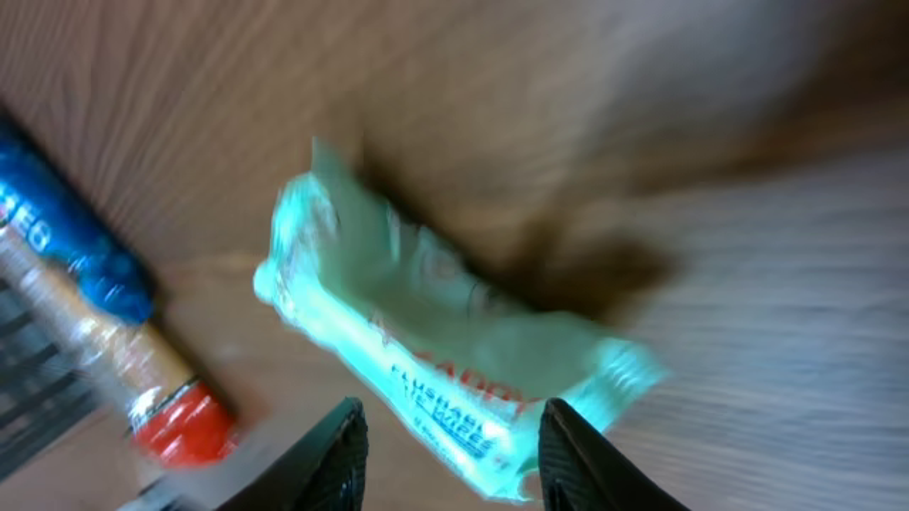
Suppose the robot is aiming for the teal packet at (465, 359) but is positioned above the blue Oreo pack by mistake. To fix this, should it move left or right?

right

Asked which side of the blue Oreo pack the teal packet at (465, 359) is on, which answer would be a lie, right or left?

left

Under the rule 'ignore the blue Oreo pack unless it is the nearer of it and the teal packet at (465, 359) to the lens', is the blue Oreo pack ignored?

yes

